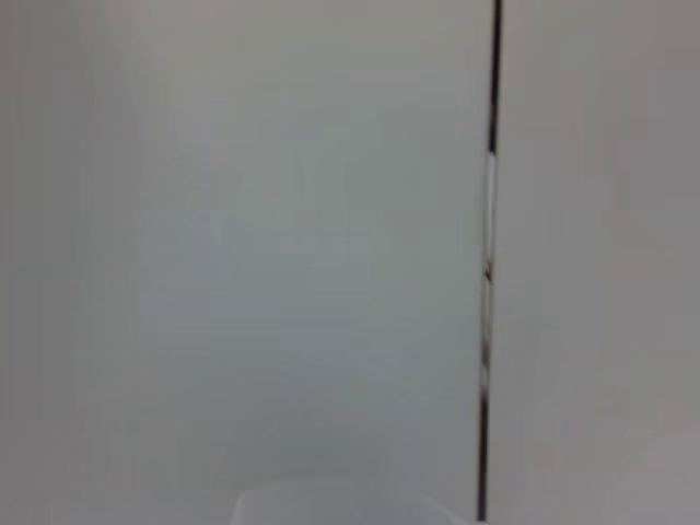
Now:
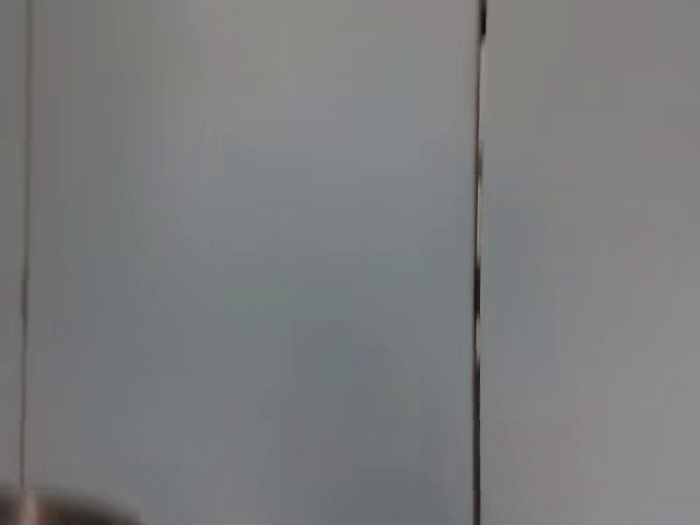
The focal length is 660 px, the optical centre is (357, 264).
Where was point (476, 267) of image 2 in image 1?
[485, 394]
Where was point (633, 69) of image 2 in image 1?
[675, 168]
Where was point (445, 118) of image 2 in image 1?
[451, 212]
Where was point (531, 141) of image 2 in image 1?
[553, 245]
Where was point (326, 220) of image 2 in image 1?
[302, 325]
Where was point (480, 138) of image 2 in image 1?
[493, 238]
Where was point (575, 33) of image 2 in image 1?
[607, 123]
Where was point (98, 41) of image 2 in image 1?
[41, 100]
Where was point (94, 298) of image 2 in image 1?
[7, 407]
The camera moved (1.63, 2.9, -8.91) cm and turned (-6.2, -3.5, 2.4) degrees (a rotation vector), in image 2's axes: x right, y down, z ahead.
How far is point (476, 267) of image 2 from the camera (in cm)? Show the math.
In image 1: (485, 394)
Lens distortion: small
Corrected for the turn = (485, 394) rotated by (6.2, 3.5, -2.4) degrees = (529, 316)
Parallax in x = 529 - 476 = 53 px
Pixels from centre = 529 - 357 = 172 px
Depth = (focal length * move right - pixels from centre * move ahead) / parallax = (660 * 1.63 - 172 * (-8.91)) / 53 = (1075.8 - (-1532.52)) / 53 = 2608.32 / 53 = 49.2 cm
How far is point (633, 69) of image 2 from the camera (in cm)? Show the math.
In image 1: (675, 168)
Lens distortion: small
Corrected for the turn = (675, 168) rotated by (6.2, 3.5, -2.4) degrees = (728, 74)
Parallax in x = 728 - 633 = 95 px
Pixels from centre = 728 - 357 = 371 px
Depth = (focal length * move right - pixels from centre * move ahead) / parallax = (660 * 1.63 - 371 * (-8.91)) / 95 = (1075.8 - (-3305.61)) / 95 = 4381.41 / 95 = 46.1 cm
